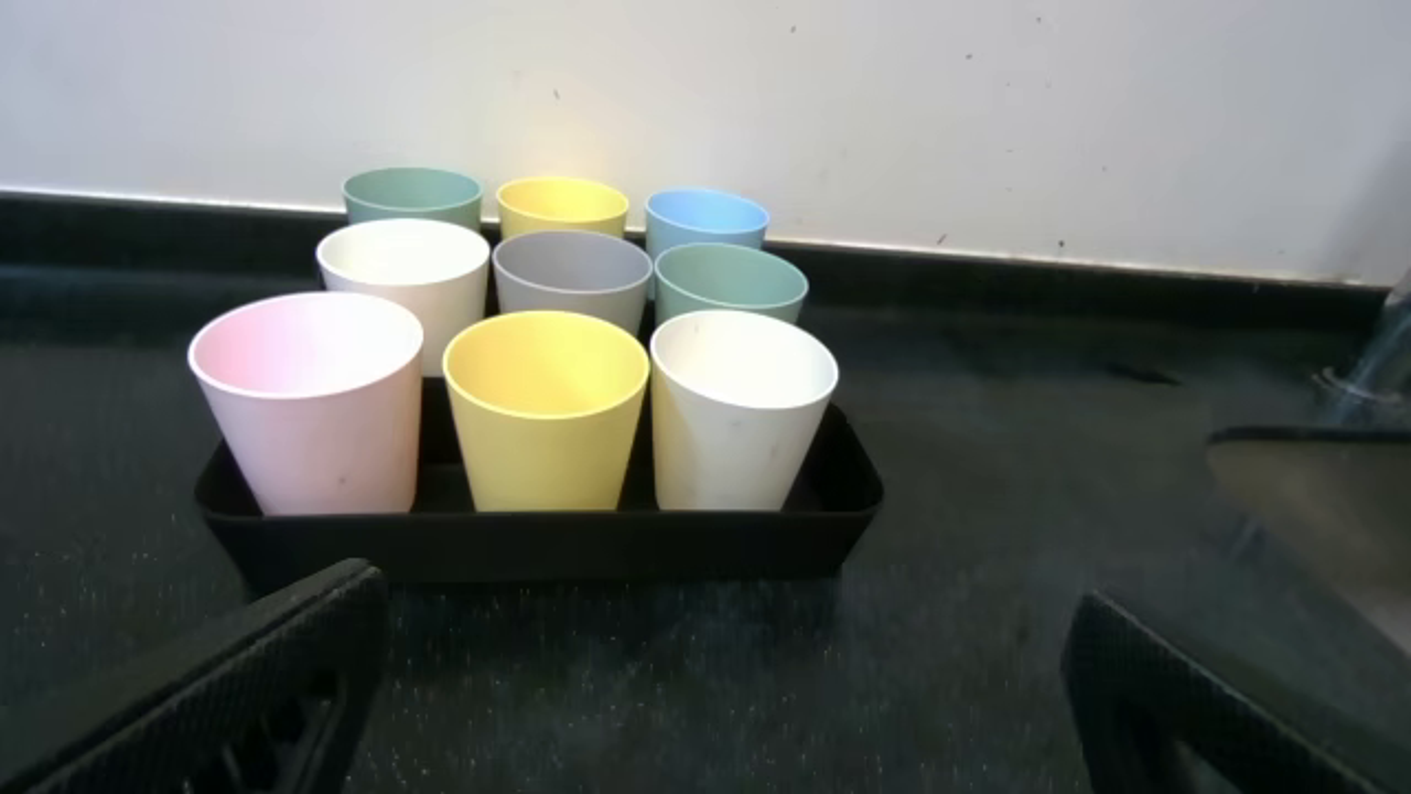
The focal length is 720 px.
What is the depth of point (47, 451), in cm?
31.6
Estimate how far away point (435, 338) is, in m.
0.324
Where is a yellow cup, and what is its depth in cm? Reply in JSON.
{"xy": [545, 367], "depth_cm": 29.8}
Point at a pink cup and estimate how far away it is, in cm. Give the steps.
Position in the image: (305, 360)
Edges: (305, 294), (305, 512)
Apparent size = 512 - 294 = 218 px
True size ≈ 8.3 cm
Distance from the camera = focal length * true size / apparent size = 720 * 8.3 / 218 = 27.4 cm
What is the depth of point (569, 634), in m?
0.267
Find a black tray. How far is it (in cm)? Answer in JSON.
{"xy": [433, 543], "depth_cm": 25.9}
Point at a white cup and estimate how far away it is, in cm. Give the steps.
Position in the image: (741, 367)
Edges: (744, 314), (744, 508)
Apparent size = 508 - 314 = 194 px
True size ≈ 8.3 cm
Distance from the camera = focal length * true size / apparent size = 720 * 8.3 / 194 = 30.8 cm
